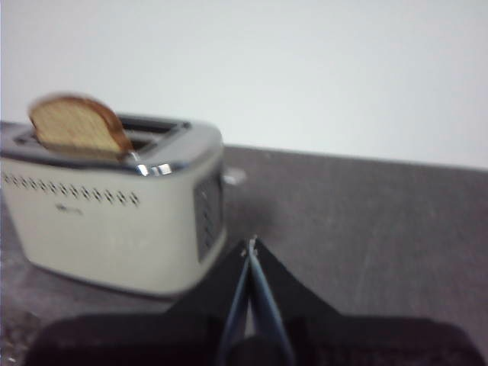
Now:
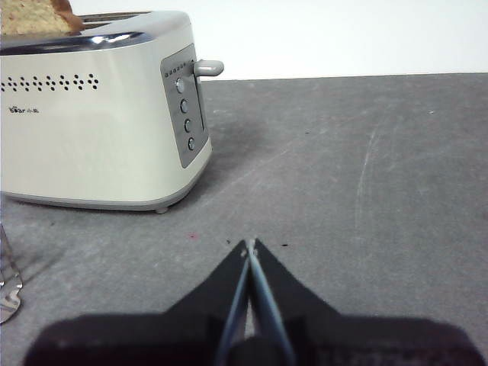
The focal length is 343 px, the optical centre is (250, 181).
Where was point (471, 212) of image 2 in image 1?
hidden
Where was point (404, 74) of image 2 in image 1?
[411, 161]
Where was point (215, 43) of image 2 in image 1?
[238, 113]
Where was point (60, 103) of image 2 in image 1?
[102, 210]
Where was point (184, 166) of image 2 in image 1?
[200, 262]
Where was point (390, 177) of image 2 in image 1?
[387, 287]
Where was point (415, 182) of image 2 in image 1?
[409, 296]
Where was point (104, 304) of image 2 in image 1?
out of view
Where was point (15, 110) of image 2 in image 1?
[61, 207]
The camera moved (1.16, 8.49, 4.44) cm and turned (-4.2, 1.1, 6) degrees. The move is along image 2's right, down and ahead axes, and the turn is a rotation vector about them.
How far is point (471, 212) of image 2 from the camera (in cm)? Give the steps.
Same point in image 1: hidden, so can't triangulate
Depth by eye ≈ 32.7 cm
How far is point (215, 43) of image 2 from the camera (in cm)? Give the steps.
Same point in image 1: (238, 113)
Lens distortion: small
With the camera's turn undone = (238, 113) rotated by (4.2, -1.1, -6) degrees = (223, 88)
Parallax in y = 88 - 43 = 45 px
Pixels from centre = 88 - 181 = -93 px
Depth = (focal length · move down - pixels from centre · move ahead) / parallax = (343 · 8.49 - (-93) · 4.44) / 45 = (2912.07 - (-412.92)) / 45 = 3324.99 / 45 = 73.9 cm
